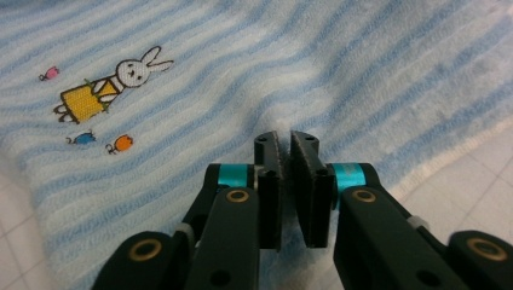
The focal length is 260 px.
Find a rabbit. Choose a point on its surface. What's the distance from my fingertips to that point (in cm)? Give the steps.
Where the fingertips would meet: at (276, 160), depth: about 11.2 cm
Rabbit: at (87, 99), depth: about 13.1 cm
Ahead = object depth - fingertip depth = 13.1 - 11.2 = 1.9 cm
Right of the fingertips: about -9.3 cm
Down from the fingertips: about -2.9 cm
Distance = sqrt(ahead^2 + right^2 + down^2) = sqrt(1.9^2 + (-9.3)^2 + (-2.9)^2) = 9.9 cm
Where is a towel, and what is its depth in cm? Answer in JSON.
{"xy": [147, 83], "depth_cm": 13.4}
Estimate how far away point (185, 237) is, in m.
0.063
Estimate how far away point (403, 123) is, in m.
0.119
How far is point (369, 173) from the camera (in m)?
0.080
